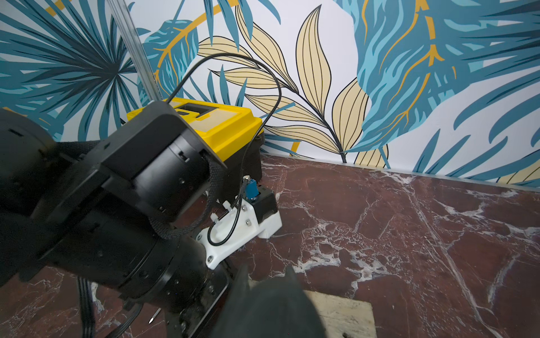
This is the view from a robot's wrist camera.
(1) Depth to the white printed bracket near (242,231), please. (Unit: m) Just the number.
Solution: 0.194
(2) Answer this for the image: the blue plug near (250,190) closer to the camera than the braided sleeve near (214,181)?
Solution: no
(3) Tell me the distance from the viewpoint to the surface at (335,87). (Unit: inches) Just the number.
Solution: 18.3
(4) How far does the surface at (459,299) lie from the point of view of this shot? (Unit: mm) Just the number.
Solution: 260
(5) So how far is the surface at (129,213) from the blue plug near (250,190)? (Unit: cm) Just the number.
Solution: 10.6
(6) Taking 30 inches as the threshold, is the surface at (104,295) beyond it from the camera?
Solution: no
